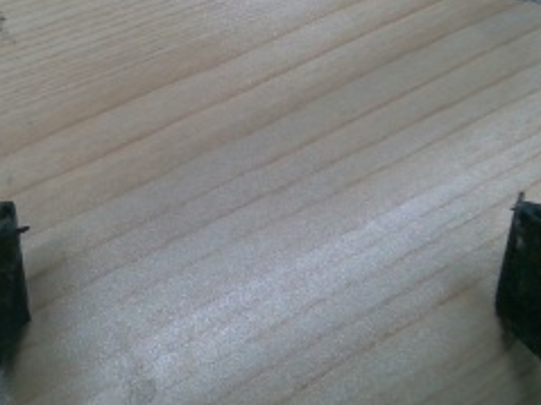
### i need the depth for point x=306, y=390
It's 3.5 in away.

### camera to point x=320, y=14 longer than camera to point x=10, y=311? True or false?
true

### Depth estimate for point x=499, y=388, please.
3.7 in, roughly.

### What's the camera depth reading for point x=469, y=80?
Approximately 4.9 in.

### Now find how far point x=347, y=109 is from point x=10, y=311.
roughly 3.3 in

